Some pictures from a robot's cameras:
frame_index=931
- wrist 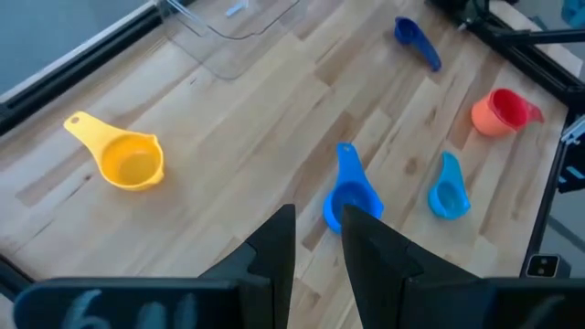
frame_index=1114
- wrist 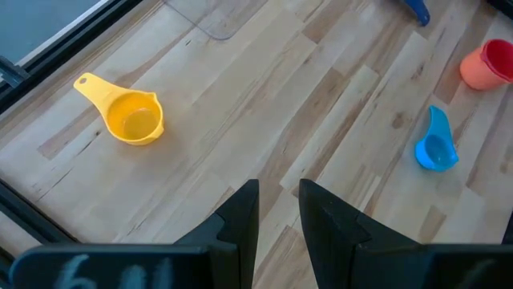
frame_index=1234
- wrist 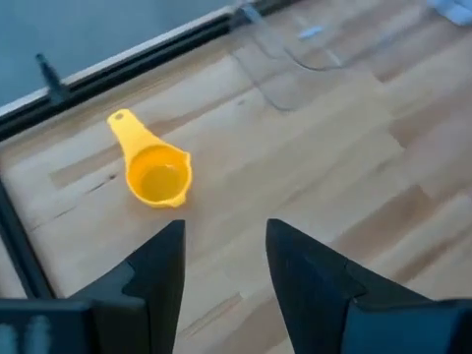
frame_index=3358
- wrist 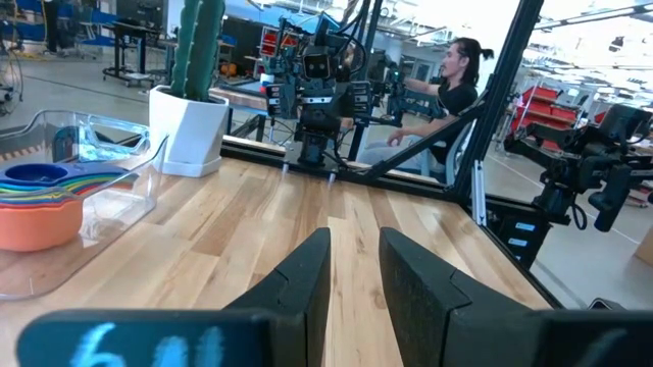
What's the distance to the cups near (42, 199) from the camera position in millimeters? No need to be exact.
I'd estimate 317 mm.
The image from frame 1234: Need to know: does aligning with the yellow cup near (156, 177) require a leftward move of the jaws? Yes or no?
yes
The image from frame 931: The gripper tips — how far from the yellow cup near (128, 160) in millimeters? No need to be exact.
366 mm in a straight line.
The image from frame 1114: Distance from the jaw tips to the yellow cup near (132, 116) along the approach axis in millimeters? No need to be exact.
Around 271 mm to go.
